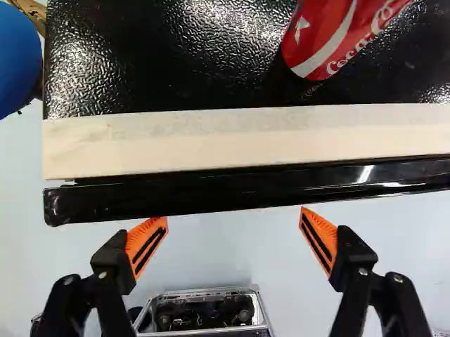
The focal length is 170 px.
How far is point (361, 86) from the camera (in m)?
0.15
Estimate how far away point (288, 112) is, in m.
0.15
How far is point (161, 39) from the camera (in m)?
0.14
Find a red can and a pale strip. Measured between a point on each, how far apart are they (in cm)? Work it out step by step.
Red can: pixel (328, 31), depth: about 10.1 cm
Pale strip: pixel (172, 140), depth: about 13.8 cm
Offset in the image plane: about 12.4 cm
Depth offset = 13.8 - 10.1 = 3.7 cm
Distance = sqrt(offset in the image plane^2 + depth offset^2) = sqrt(12.4^2 + 3.7^2) = 12.9 cm
